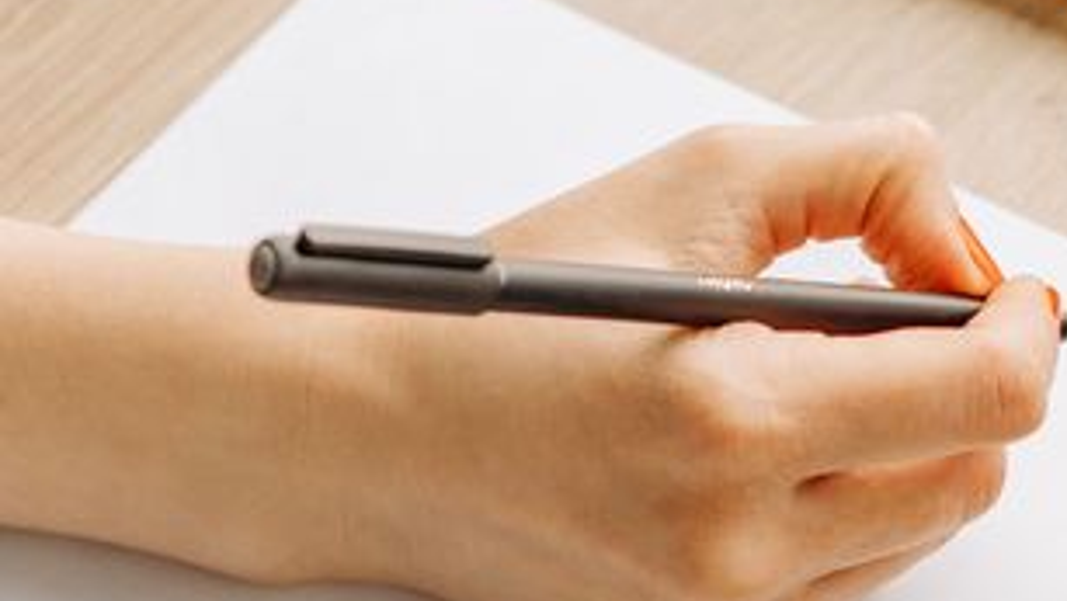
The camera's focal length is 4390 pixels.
Operator: What's the pen clip at [391, 248]'s width?
Robot: Approximately 0.005 m.
Operator: If I'm looking through this camera, how far away is the pen clip at [391, 248]?
Robot: Somewhere near 0.709 m.
Operator: What's your best estimate of how long the pen clip at [391, 248] is?
Robot: It comes to about 0.031 m.
